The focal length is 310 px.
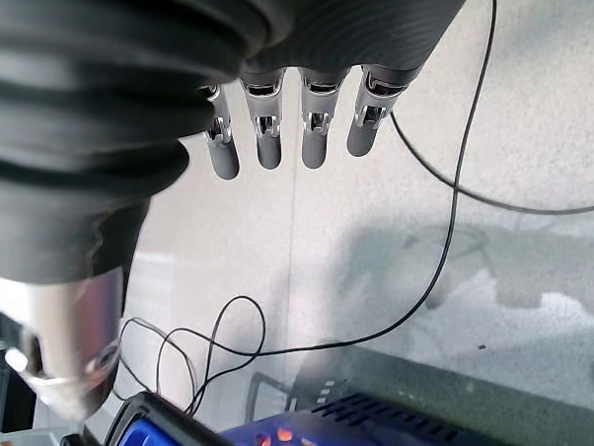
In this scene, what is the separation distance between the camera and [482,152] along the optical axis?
468 millimetres

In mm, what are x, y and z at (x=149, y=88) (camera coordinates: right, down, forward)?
(-23, -21, 50)

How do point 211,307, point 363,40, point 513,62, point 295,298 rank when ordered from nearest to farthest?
point 363,40 → point 513,62 → point 295,298 → point 211,307

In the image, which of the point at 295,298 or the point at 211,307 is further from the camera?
the point at 211,307

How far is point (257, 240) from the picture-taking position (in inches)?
29.12

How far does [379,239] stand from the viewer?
0.537m

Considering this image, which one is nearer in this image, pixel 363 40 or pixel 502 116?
pixel 363 40

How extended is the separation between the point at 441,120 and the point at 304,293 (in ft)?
1.260

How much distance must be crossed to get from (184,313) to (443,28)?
2.979ft

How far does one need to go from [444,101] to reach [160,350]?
0.929m

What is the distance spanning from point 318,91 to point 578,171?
1.379 ft

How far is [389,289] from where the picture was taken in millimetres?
507

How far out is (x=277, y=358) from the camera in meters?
0.626

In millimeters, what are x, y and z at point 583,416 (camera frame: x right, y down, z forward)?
(321, 217, 346)

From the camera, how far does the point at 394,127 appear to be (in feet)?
1.850

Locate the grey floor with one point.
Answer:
[404, 231]

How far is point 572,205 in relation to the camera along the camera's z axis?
0.394 metres

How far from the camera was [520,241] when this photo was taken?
16.52 inches
